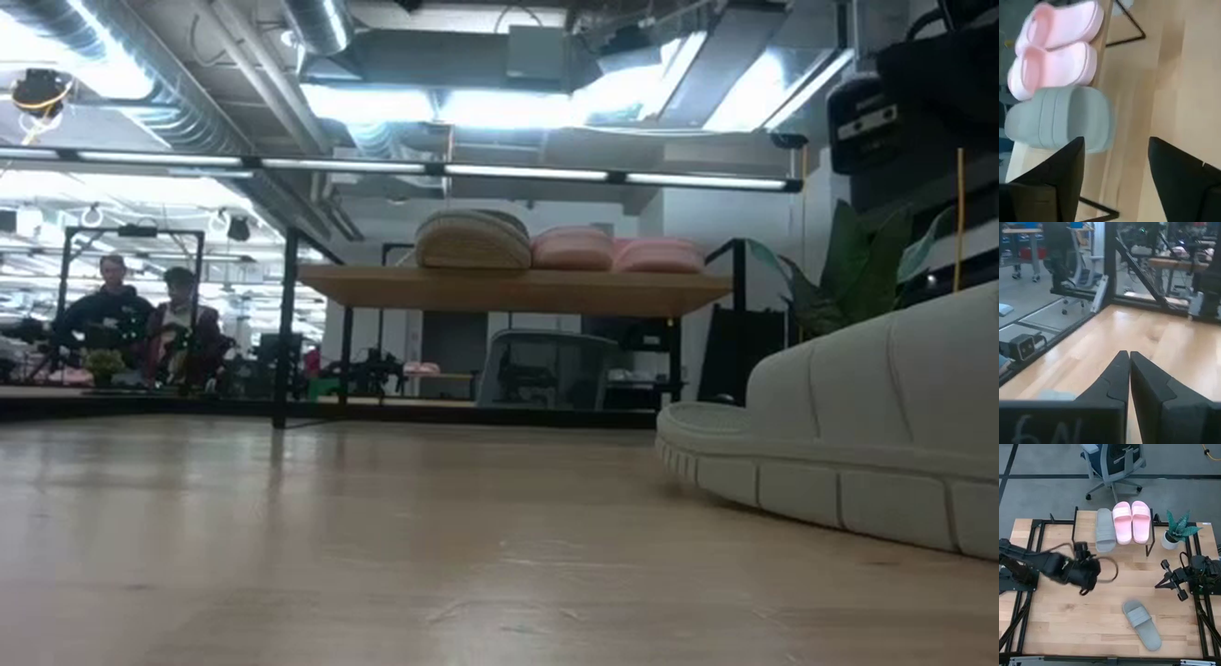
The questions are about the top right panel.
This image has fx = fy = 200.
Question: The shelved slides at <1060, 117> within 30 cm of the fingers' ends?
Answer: yes

